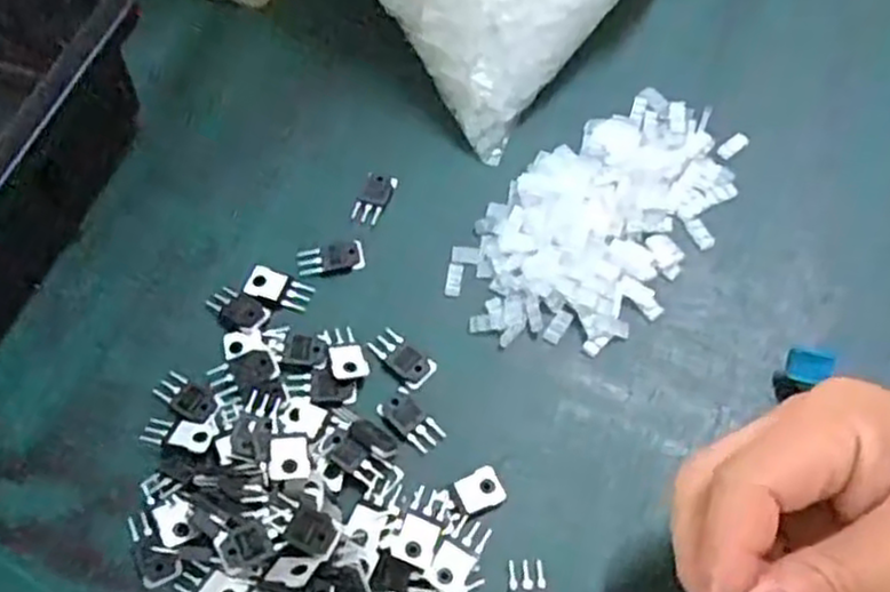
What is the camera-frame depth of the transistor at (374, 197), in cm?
39.6
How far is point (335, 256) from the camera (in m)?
0.385
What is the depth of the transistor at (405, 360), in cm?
35.8
